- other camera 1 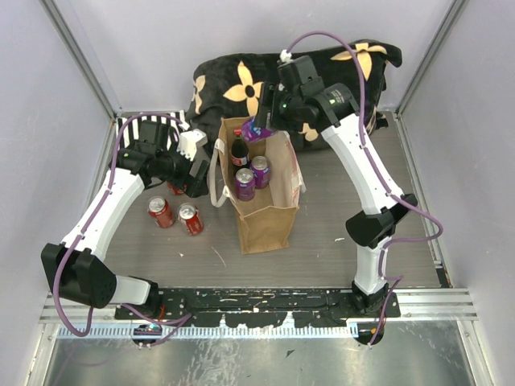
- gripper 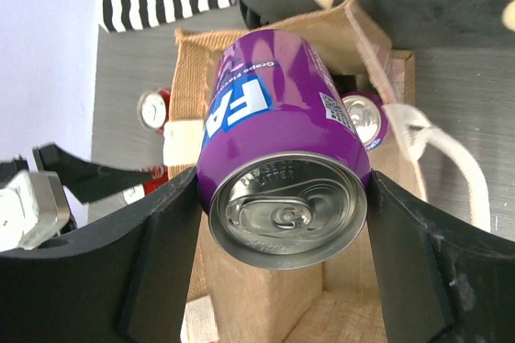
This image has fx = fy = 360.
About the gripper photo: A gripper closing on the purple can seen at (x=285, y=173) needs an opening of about 6.0 centimeters.
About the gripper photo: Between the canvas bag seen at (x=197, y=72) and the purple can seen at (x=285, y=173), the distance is 21.1 centimeters.
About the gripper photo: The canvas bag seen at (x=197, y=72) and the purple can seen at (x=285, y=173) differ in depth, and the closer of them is the purple can.
